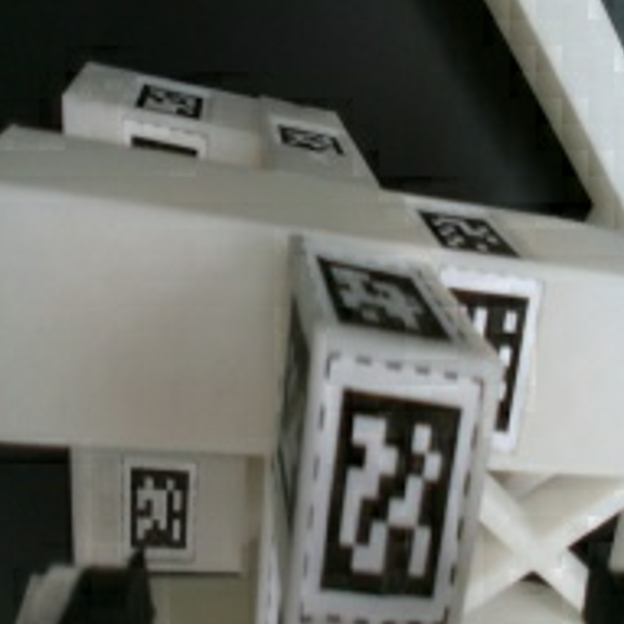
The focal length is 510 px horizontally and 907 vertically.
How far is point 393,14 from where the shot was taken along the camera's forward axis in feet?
0.640

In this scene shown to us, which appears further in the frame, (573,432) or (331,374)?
(573,432)

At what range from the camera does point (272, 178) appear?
4.98 inches

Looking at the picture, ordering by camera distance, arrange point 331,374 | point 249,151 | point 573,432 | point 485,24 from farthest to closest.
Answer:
point 485,24 → point 249,151 → point 573,432 → point 331,374

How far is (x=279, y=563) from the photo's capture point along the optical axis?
0.287ft

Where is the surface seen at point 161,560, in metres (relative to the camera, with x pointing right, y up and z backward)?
(-0.057, -0.053, -0.197)

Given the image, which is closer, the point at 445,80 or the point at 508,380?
the point at 508,380

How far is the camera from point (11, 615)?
0.223 metres

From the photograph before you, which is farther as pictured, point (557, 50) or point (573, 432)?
point (557, 50)

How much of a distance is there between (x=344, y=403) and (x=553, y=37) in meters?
0.142

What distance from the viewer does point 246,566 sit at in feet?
0.663

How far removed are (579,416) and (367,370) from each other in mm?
78

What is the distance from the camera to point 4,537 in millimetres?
216

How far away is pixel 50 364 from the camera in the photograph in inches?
4.05

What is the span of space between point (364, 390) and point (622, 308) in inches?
3.20

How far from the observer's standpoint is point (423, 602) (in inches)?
3.29

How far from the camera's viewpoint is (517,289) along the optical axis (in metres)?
0.114

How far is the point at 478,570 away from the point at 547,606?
0.037 metres

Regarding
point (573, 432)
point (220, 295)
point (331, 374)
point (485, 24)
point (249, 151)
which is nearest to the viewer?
point (331, 374)

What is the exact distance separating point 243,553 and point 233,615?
0.191ft

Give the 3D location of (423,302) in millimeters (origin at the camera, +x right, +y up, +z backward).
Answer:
(20, 1, -90)

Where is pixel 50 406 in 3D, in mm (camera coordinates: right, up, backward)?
(-52, -11, -104)

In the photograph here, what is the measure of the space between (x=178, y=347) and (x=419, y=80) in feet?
0.427
